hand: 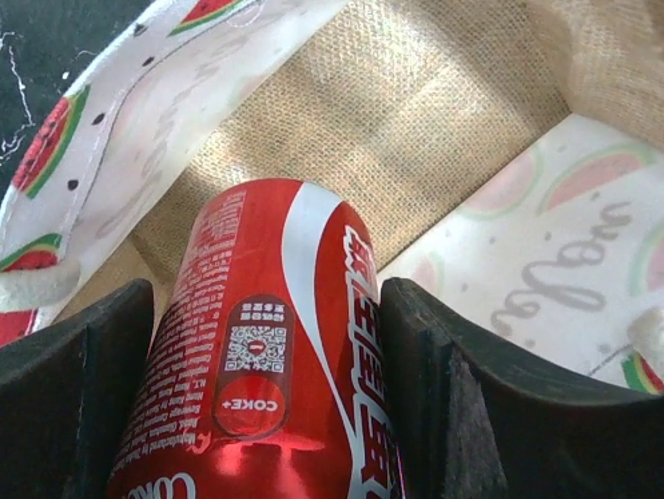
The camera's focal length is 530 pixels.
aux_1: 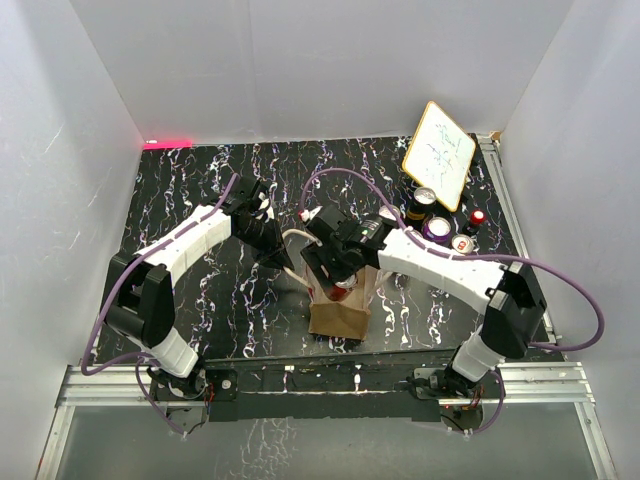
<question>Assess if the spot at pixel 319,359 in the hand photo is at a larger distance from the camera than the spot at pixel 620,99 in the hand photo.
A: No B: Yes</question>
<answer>A</answer>
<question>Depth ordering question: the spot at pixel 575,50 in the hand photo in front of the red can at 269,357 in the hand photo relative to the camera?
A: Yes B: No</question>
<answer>B</answer>
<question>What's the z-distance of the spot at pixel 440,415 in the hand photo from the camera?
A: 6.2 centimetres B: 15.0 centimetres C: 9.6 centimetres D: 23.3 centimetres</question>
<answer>C</answer>
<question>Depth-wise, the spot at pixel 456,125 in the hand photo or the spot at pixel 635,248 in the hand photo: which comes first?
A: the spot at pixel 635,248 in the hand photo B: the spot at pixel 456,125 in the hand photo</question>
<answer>A</answer>
